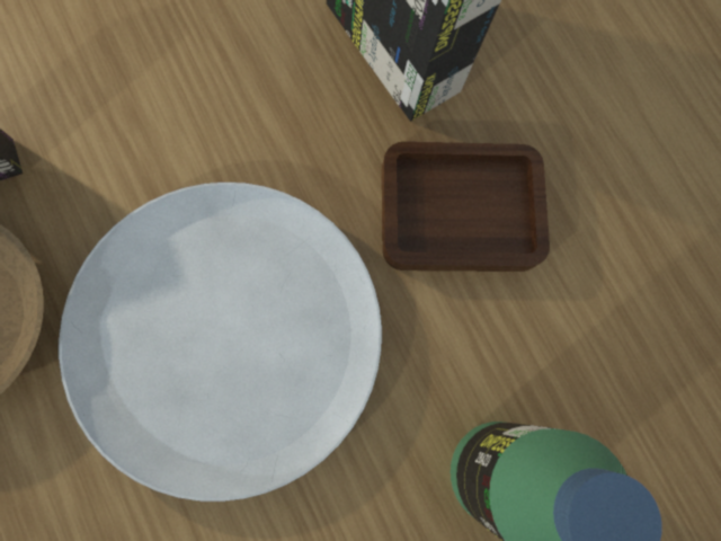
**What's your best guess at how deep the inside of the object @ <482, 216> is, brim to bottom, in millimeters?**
About 8 mm.

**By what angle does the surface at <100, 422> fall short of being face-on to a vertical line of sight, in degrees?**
About 29°.

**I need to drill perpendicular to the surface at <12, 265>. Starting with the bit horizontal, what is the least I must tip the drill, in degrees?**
About 46°.

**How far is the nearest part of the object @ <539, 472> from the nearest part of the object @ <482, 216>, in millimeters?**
About 81 mm.

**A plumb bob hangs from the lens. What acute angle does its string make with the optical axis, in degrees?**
About 13°.

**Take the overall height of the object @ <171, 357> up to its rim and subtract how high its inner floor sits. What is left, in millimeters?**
About 10 mm.

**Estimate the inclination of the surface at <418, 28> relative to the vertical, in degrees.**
About 0°.

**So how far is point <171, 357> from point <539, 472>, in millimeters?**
About 190 mm.

